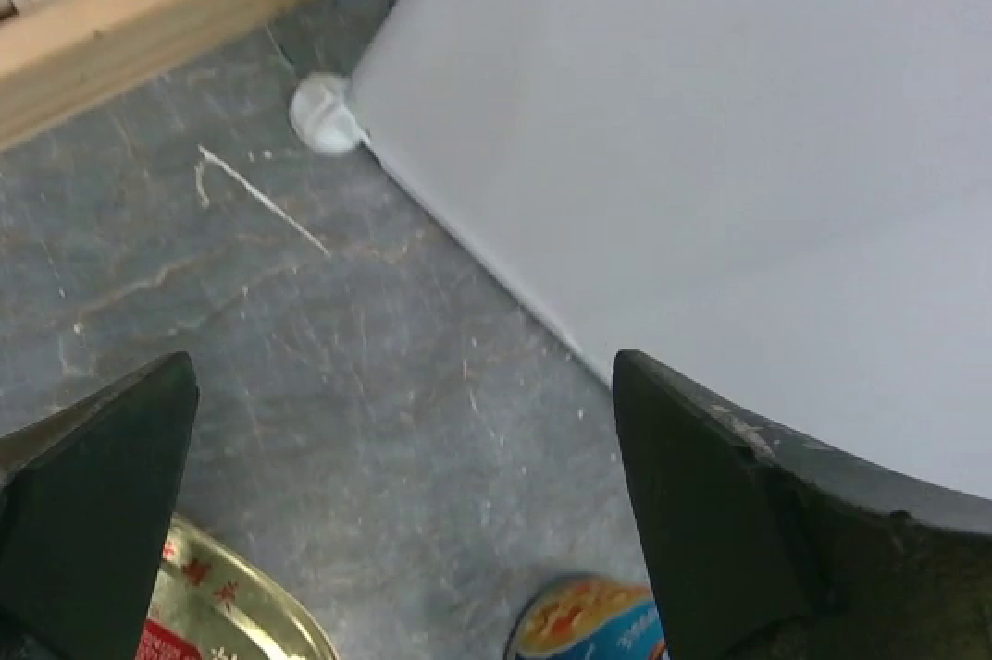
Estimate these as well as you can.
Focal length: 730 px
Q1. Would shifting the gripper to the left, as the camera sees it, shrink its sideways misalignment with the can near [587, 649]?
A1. No

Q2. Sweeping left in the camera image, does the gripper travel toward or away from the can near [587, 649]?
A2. Away from

